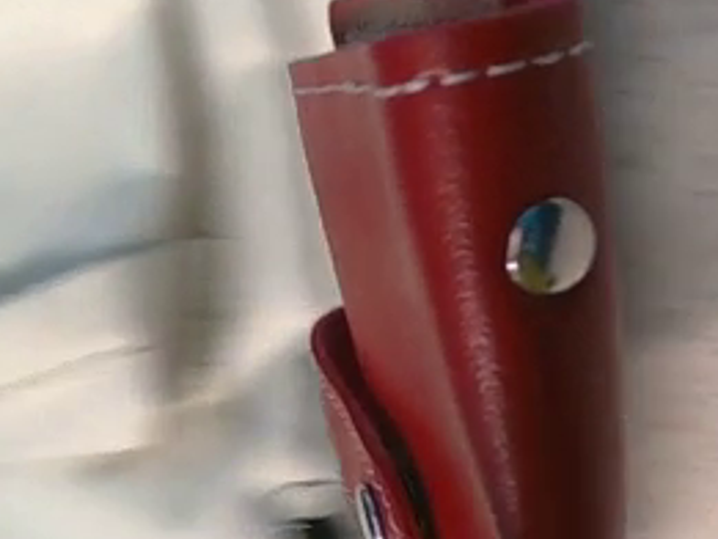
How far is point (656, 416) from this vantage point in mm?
231

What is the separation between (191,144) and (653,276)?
10.3 centimetres

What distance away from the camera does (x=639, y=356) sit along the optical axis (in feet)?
0.76

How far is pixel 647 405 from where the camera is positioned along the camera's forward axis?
0.23m

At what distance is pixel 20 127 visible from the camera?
0.27m

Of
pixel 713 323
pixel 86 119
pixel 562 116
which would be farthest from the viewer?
pixel 86 119

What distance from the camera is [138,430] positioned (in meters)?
0.24

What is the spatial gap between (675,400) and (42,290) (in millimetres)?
136

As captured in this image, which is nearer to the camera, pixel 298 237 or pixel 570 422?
pixel 570 422

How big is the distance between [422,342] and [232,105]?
16.0 cm

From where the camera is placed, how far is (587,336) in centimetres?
7.5

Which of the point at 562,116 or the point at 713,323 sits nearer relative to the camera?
the point at 562,116

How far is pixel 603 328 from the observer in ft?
0.25

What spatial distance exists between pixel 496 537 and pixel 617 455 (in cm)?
1.1

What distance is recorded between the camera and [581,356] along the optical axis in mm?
75

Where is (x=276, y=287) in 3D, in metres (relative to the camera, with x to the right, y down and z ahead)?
(-0.016, 0.004, 0.233)

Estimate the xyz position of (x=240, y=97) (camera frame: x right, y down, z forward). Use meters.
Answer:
(-0.024, -0.036, 0.235)

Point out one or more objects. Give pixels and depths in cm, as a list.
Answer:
- red case (482,314): 7.4 cm
